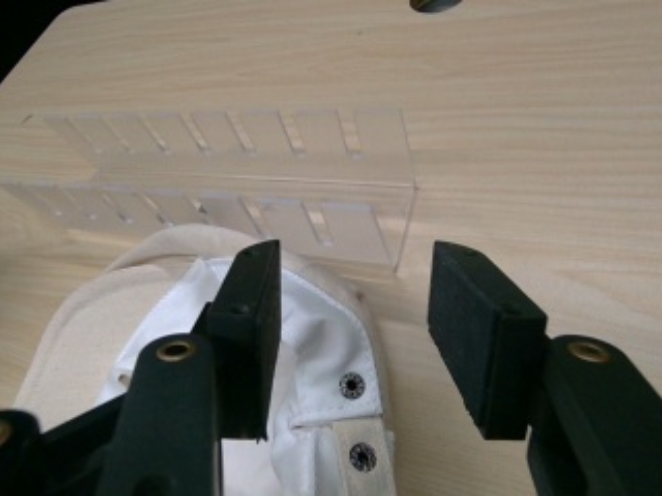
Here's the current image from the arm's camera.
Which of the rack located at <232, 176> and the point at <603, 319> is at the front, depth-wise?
The point at <603, 319> is closer to the camera.
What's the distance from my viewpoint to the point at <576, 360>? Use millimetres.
Around 67 millimetres.
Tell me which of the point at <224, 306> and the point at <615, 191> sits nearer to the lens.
That would be the point at <224, 306>.
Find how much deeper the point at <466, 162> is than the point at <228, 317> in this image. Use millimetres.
Just about 220 millimetres.
